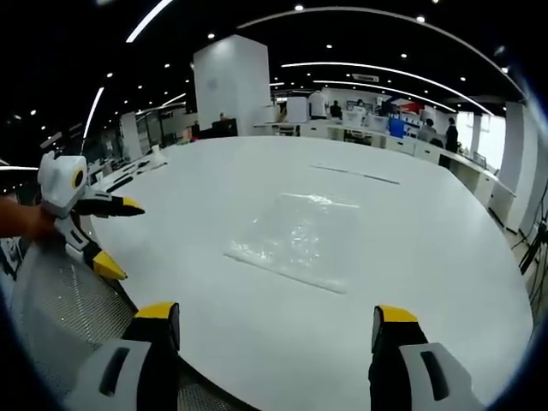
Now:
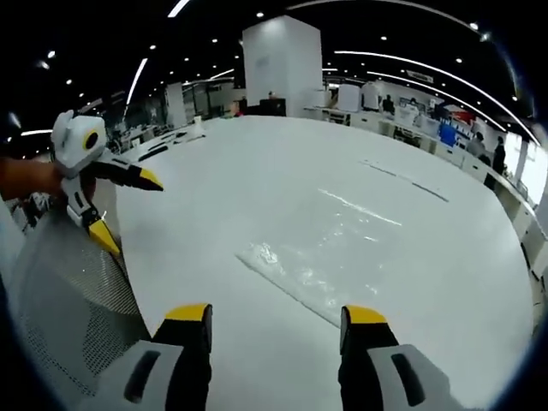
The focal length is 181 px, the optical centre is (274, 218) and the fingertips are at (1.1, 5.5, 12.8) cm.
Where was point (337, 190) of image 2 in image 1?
[297, 190]
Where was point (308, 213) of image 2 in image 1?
[276, 212]
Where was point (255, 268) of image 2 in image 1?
[245, 260]
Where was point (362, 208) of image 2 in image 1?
[322, 202]
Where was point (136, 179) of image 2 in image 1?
[120, 208]
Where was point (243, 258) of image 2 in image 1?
[231, 254]
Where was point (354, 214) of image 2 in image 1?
[315, 208]
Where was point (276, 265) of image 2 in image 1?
[261, 255]
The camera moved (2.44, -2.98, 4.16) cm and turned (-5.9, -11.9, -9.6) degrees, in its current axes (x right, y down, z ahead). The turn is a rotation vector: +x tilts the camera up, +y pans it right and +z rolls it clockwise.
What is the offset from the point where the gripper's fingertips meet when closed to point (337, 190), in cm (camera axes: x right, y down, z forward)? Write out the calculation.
Match in image 1: (297, 190)
Lens distortion: too large to triangulate
Depth ≈ 33.9 cm
Right of the camera ≈ 12.4 cm
Down from the camera ≈ -5.6 cm
From the fingertips = (right, down, depth) - fingertips = (12.4, -5.6, 33.9) - (1.1, 5.5, 12.8) = (11.3, -11.1, 21.1) cm
If I closed now, would that point be between the fingertips? no
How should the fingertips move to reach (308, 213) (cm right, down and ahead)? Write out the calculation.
Match in image 1: (276, 212)
Lens distortion: small
With the camera's turn undone = (276, 212) rotated by (5.9, 11.9, 9.6) degrees = (317, 197)
Shift in y = 197 - 213 = -16 px
Pixels from centre = 197 - 218 = -21 px
Depth = (focal length × move down - pixels from centre × move ahead) / shift = (181 × (-2.98) - (-21) × 4.16) / (-16) = (-539.38 - (-87.36)) / (-16) = -452.02 / (-16) = 28.3 cm
Right of the camera = (x - centre x) × depth / focal length = (308 - 274) × 28.3 / 181 = 5.3 cm
Down from the camera = (y - centre y) × depth / focal length = (213 - 218) × 28.3 / 181 = -0.8 cm
From the fingertips = (right, down, depth) - fingertips = (5.3, -0.8, 28.3) - (1.1, 5.5, 12.8) = (4.2, -6.3, 15.5) cm
If I closed now, would that point be between the fingertips? no
